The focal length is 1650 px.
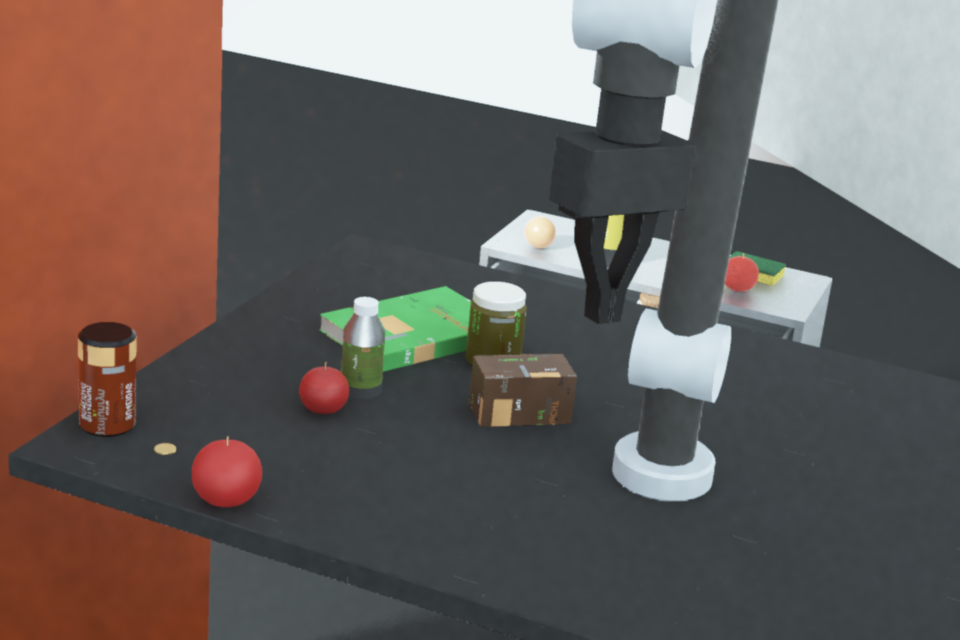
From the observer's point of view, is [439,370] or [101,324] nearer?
[101,324]

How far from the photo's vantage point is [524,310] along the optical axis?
7.093ft

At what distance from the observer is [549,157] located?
6.089 m

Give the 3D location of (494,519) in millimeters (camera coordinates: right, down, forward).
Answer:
(16, 222, 1834)

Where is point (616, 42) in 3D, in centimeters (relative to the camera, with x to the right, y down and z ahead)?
(10.9, -22.1, 131.0)

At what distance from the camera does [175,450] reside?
1.910 meters

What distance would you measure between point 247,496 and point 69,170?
0.711 meters

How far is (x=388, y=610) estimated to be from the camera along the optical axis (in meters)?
3.313

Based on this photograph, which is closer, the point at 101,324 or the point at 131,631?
the point at 101,324

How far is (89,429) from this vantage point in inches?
75.75

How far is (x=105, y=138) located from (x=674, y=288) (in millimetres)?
931

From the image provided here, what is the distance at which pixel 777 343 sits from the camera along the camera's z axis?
234.8 cm

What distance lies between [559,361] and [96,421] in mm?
571

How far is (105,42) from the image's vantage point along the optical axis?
7.521 feet

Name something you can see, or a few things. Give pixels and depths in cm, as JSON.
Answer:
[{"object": "jar", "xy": [496, 320], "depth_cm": 214.1}, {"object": "book", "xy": [413, 326], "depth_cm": 223.4}]

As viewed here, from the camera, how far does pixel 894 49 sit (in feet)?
18.432

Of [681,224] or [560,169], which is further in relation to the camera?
[681,224]

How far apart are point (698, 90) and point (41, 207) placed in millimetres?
946
